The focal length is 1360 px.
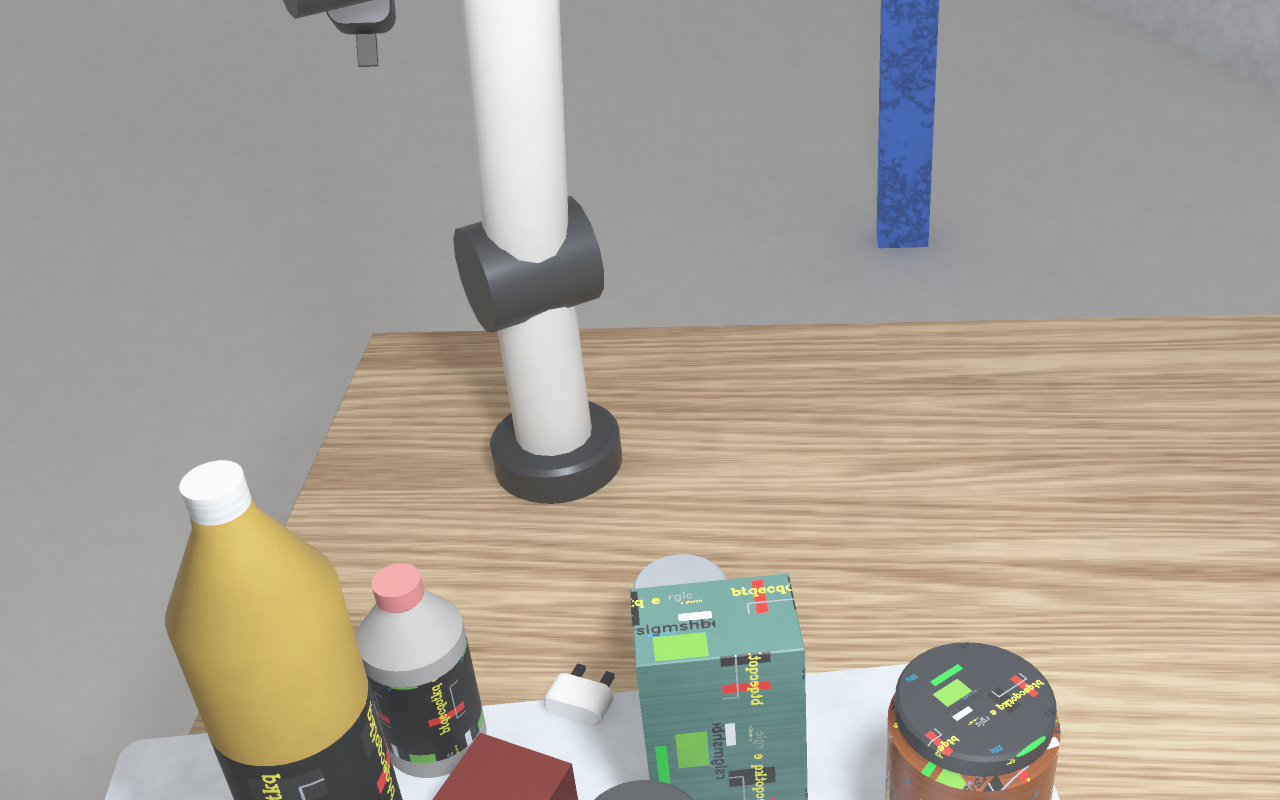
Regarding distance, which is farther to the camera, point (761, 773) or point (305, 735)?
point (761, 773)

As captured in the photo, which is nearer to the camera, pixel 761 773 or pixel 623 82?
pixel 761 773

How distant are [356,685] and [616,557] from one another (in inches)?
13.84

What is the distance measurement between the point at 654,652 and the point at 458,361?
1.957 ft

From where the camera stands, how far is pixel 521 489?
1.103 m

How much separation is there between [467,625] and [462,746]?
0.435 feet

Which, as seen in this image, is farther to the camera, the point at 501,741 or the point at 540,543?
the point at 540,543

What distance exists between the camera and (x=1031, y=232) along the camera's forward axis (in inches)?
120.21

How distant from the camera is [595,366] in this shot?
4.148 feet

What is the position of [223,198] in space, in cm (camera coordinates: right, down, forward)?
(-108.5, -52.5, 354.7)

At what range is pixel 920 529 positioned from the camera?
1.045 meters

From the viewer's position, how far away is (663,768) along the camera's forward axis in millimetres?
793

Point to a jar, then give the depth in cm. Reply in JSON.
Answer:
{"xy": [971, 727], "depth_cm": 69.1}

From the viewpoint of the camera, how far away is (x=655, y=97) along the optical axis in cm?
384.2

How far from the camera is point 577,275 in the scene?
101.0 cm

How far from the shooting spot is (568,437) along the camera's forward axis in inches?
43.13

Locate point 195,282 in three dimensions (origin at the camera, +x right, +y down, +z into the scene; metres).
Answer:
(-1.043, -0.276, 3.193)

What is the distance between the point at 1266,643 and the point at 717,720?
410 millimetres
